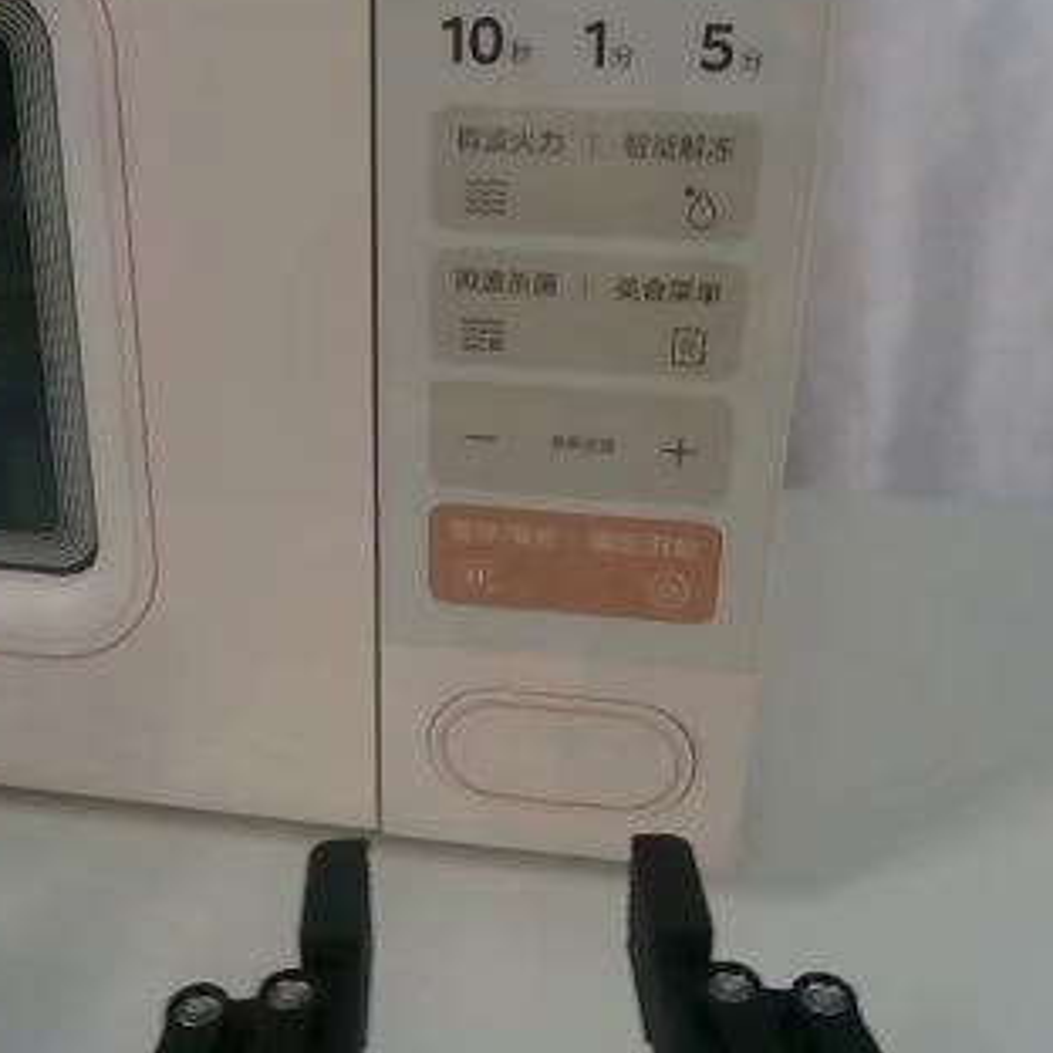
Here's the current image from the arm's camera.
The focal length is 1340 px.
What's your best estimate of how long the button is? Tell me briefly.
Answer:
5.8cm end to end.
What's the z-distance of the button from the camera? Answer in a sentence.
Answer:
The camera is 28.9cm from the button.
